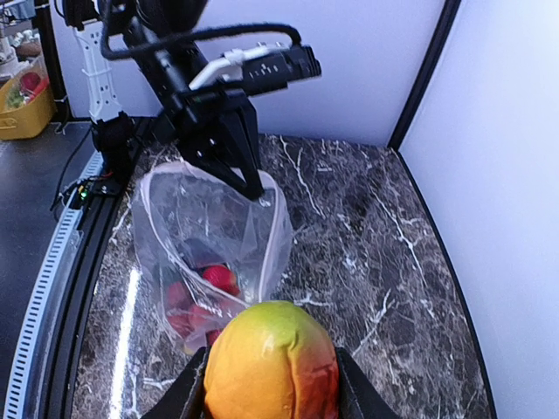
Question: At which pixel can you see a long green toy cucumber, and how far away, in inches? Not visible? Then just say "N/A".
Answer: N/A

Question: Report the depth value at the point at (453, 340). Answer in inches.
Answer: 18.1

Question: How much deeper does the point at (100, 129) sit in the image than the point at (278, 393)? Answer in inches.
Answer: 17.3

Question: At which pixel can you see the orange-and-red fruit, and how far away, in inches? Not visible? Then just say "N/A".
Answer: (272, 362), 2.7 inches

